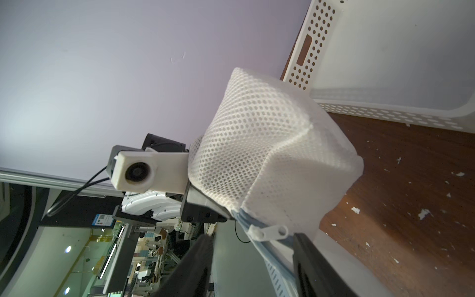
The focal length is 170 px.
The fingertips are 245 millimetres off the work surface.
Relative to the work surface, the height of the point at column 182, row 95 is 309 millimetres.
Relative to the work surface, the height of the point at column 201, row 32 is 299 millimetres.
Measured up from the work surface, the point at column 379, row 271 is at 0 millimetres.
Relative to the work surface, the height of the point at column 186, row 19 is 352 millimetres.
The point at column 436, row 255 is 0 millimetres above the work surface.
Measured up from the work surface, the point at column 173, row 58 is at 366 millimetres.
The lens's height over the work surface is 294 millimetres.
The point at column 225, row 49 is 209 millimetres above the work surface.
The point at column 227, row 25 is 226 millimetres above the work surface.
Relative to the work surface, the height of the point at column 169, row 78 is 364 millimetres.
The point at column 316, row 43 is 37 millimetres above the work surface.
